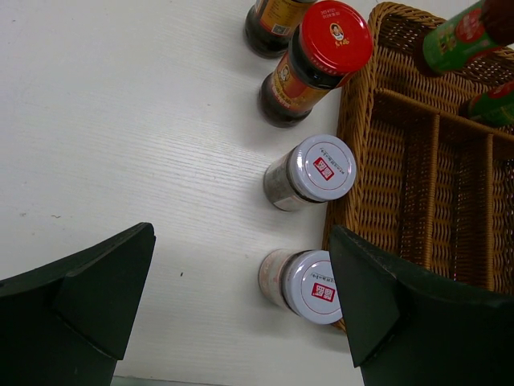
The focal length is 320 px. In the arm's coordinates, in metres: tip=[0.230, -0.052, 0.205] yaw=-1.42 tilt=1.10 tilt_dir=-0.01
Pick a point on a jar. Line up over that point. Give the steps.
Jar: at (316, 173)
Going straight down, the gripper lands at: (191, 245)
Error right in the picture ≈ 0.096 m
Error up in the picture ≈ 0.060 m
Picture right, in the arm's axes = (cos(yaw), sin(yaw)) = (cos(-1.42), sin(-1.42)) = (0.150, -0.989)
Picture up, in the arm's axes = (-sin(yaw), cos(yaw)) = (0.989, 0.150)
Move = error right · picture right + error up · picture up = 0.096 · (0.150, -0.989) + 0.060 · (0.989, 0.150) = (0.074, -0.086) m
New position = tip + move = (0.230, -0.052) + (0.074, -0.086) = (0.304, -0.138) m
Distance to move = √(0.074² + (-0.086)²) = 0.113 m
Lined up before the move (within 0.02 m)? 0.113 ≥ 0.02, so no
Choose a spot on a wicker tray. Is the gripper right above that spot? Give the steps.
Wicker tray: at (430, 197)
Going straight down, the gripper lands at: (191, 245)
Error right in the picture ≈ 0.256 m
Error up in the picture ≈ 0.054 m
Picture right, in the arm's axes = (cos(yaw), sin(yaw)) = (cos(-1.42), sin(-1.42)) = (0.150, -0.989)
Picture up, in the arm's axes = (-sin(yaw), cos(yaw)) = (0.989, 0.150)
Move = error right · picture right + error up · picture up = 0.256 · (0.150, -0.989) + 0.054 · (0.989, 0.150) = (0.092, -0.245) m
New position = tip + move = (0.230, -0.052) + (0.092, -0.245) = (0.322, -0.297) m
Distance to move = √(0.092² + (-0.245)²) = 0.262 m
Lined up (within 0.02 m)? 0.262 ≥ 0.02, so no
